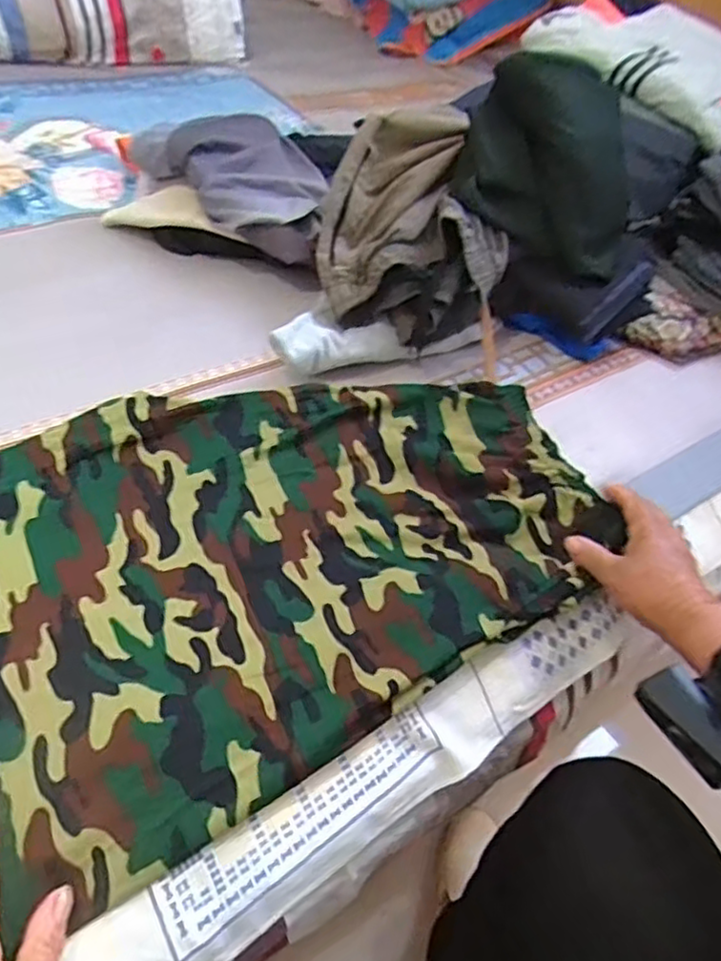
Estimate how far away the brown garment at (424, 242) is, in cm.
68.2
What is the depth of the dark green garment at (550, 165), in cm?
67.2
